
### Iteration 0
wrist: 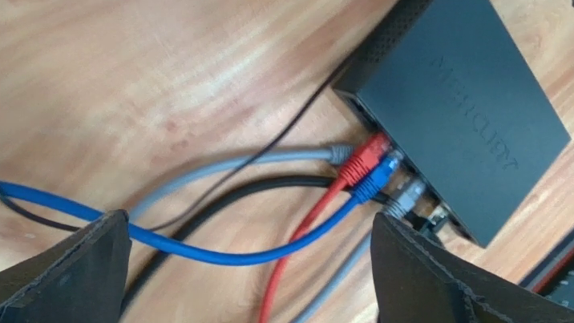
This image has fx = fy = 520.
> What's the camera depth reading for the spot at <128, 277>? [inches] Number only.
10.8

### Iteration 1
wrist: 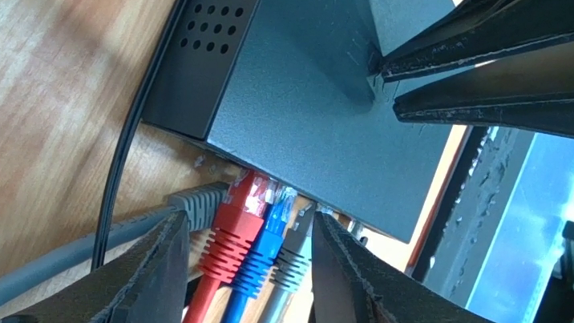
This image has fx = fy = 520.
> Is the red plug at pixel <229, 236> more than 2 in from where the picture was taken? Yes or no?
Yes.
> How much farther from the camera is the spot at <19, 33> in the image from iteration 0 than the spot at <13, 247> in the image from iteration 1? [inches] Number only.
4.2

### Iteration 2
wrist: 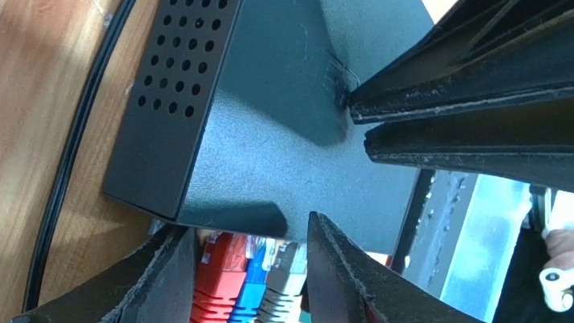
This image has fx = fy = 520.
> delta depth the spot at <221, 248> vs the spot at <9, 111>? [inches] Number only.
1.9
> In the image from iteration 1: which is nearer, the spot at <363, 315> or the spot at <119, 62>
spot at <363, 315>
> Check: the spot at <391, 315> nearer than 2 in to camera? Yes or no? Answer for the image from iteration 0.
No.
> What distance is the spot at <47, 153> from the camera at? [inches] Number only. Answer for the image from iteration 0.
9.5
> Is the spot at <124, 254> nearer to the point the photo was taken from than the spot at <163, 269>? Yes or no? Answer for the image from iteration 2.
No.
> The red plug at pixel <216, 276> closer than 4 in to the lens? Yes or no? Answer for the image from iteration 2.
No.
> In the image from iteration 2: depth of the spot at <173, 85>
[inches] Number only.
4.6
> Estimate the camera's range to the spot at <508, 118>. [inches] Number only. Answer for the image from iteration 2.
5.7
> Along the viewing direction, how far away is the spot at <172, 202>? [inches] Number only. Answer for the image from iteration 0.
10.9
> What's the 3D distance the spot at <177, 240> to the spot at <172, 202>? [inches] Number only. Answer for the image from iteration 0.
0.8
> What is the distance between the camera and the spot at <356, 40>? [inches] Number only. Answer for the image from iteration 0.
12.0
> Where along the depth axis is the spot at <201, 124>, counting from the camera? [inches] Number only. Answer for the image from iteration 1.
4.9
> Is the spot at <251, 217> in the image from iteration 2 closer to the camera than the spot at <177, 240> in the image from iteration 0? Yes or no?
Yes.
